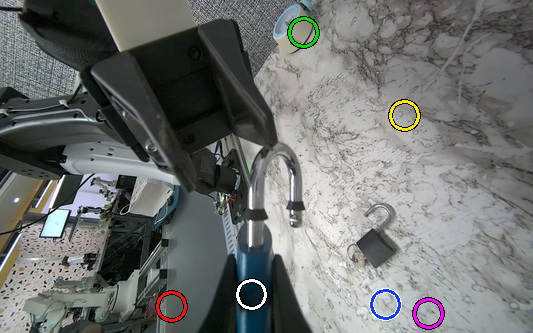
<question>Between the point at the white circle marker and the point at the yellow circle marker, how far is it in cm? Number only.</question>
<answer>28</answer>
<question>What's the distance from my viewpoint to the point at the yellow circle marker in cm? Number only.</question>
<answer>25</answer>
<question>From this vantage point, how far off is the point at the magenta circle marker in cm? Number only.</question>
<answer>18</answer>
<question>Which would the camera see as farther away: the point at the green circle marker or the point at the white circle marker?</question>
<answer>point at the green circle marker</answer>
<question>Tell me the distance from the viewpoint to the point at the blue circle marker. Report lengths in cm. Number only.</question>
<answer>21</answer>
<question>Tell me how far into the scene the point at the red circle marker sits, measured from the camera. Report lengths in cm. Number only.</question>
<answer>58</answer>
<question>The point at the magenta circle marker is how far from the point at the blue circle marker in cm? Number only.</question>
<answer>4</answer>
